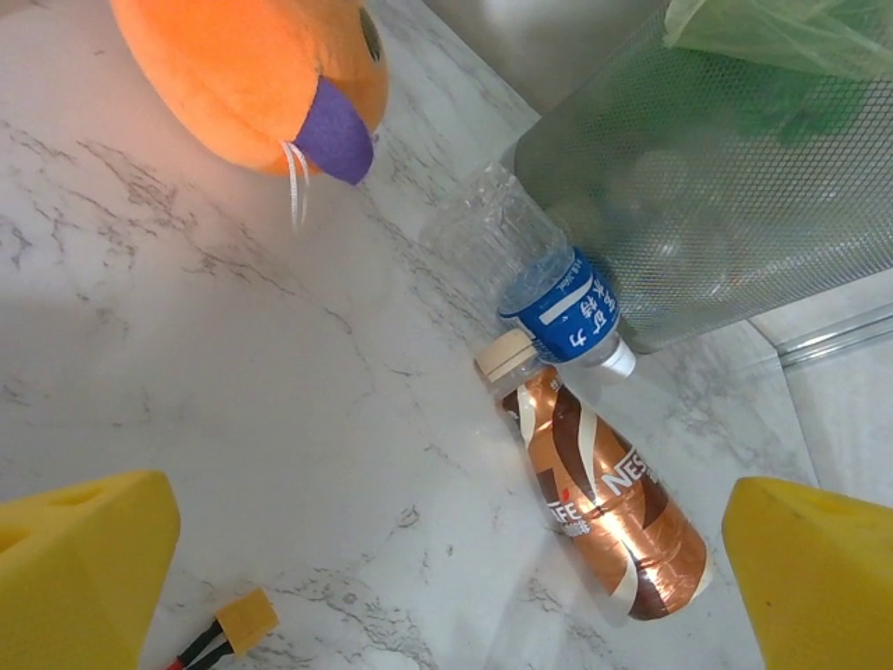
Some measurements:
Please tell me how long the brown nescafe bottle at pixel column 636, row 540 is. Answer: 16.2 cm.
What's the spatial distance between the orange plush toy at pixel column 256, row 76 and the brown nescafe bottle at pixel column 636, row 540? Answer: 26.5 cm.
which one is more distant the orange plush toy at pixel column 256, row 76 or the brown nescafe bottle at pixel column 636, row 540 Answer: The brown nescafe bottle.
